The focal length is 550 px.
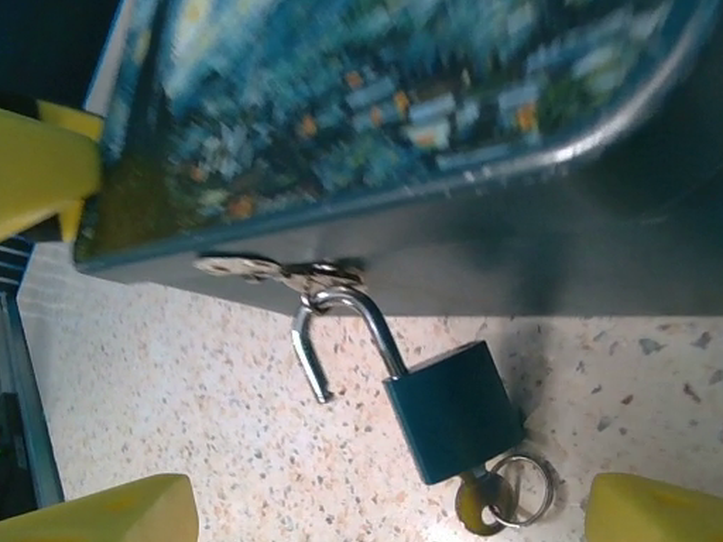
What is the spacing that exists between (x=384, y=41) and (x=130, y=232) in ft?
0.274

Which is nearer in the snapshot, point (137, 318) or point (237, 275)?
point (237, 275)

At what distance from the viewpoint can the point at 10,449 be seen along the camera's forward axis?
42.7cm

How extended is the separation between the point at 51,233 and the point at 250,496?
138 mm

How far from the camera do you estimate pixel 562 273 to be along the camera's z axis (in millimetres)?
86

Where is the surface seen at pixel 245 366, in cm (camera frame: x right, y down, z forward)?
(-4.6, 3.8, 22.1)

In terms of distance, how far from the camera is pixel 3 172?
144 millimetres

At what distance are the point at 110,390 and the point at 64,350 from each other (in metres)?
0.122

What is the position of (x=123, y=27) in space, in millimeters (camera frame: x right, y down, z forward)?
(-233, -239, 559)

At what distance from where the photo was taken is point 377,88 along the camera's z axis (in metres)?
0.069

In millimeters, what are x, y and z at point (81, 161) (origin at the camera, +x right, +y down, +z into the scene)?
(-78, -30, 157)

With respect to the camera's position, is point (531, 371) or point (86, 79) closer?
point (531, 371)

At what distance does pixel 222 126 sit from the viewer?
0.103 meters

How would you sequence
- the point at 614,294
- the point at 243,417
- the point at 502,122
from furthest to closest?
the point at 243,417, the point at 614,294, the point at 502,122

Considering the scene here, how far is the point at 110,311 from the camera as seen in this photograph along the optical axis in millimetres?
362

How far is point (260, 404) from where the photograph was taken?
0.206m

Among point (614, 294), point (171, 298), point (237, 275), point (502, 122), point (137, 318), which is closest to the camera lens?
point (502, 122)

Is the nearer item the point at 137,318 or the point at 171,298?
the point at 171,298

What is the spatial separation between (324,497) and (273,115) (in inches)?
4.81

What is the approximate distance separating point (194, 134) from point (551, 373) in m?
0.092

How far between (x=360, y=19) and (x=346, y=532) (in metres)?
0.136

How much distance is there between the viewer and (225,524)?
203 mm

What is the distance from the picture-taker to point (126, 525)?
72mm
